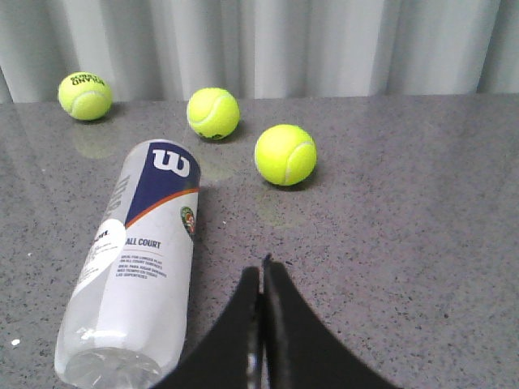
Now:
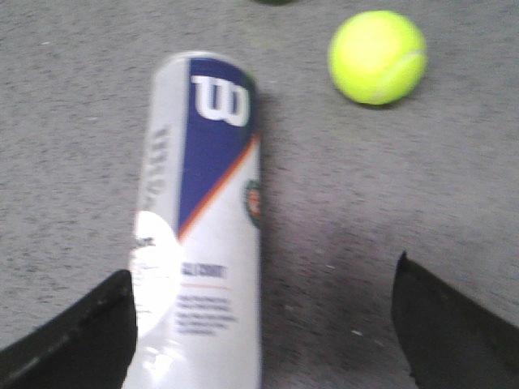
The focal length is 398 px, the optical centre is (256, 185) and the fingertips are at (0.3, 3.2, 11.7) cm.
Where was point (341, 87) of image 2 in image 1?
[261, 171]
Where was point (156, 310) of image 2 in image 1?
[102, 266]
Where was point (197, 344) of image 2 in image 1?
[132, 281]
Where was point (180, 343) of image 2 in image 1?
[118, 281]
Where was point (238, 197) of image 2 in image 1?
[176, 211]
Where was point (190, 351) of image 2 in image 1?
[126, 286]
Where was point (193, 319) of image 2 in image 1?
[131, 268]
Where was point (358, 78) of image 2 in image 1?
[272, 159]
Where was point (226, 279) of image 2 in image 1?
[160, 249]
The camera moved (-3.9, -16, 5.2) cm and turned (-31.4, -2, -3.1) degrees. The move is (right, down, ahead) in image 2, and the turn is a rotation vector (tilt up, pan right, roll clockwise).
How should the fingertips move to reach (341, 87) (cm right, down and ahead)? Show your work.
Match in image 1: (261, 171)
Lens distortion: small
Without the rotation = (261, 171) rotated by (31.4, 2, 3.1) degrees = (285, -77)
Disparity in y = -77 - 87 = -164 px
Pixels from centre = -77 - 185 = -262 px
Depth = (focal length * move down - pixels from centre * move ahead) / disparity = (398 * (-16) - (-262) * 5.2) / (-164) = (-6368 - (-1362.4)) / (-164) = -5005.6 / (-164) = 30.5 cm
Right of the camera = (x - centre x) * depth / focal length = (341 - 256) * 30.5 / 398 = 6.5 cm
Down from the camera = (y - centre y) * depth / focal length = (87 - 185) * 30.5 / 398 = -7.5 cm
From the fingertips = (right, down, depth) - fingertips = (6.5, -7.5, 30.5) - (0.3, 3.2, 11.7) = (6.2, -10.7, 18.8) cm
Between the fingers? no
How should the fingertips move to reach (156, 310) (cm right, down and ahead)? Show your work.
Match in image 1: (102, 266)
Lens distortion: small
Without the rotation = (102, 266) rotated by (31.4, 2, 3.1) degrees = (113, 33)
Disparity in y = 33 - 310 = -277 px
Pixels from centre = 33 - 185 = -152 px
Depth = (focal length * move down - pixels from centre * move ahead) / disparity = (398 * (-16) - (-152) * 5.2) / (-277) = (-6368 - (-790.4)) / (-277) = -5577.6 / (-277) = 20.1 cm
Right of the camera = (x - centre x) * depth / focal length = (156 - 256) * 20.1 / 398 = -5.1 cm
Down from the camera = (y - centre y) * depth / focal length = (310 - 185) * 20.1 / 398 = 6.3 cm
From the fingertips = (right, down, depth) - fingertips = (-5.1, 6.3, 20.1) - (0.3, 3.2, 11.7) = (-5.4, 3.1, 8.4) cm
Between the fingers? no
